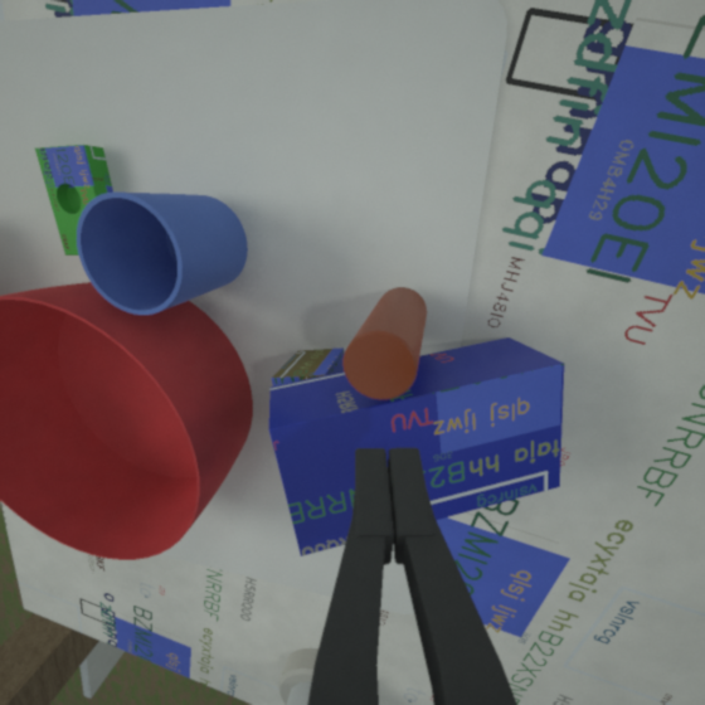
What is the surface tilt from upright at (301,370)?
Approximately 1°
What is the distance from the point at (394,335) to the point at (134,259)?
Approximately 169 mm
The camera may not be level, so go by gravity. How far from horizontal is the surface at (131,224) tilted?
Approximately 90°
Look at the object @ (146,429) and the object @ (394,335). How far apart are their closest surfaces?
Approximately 98 mm
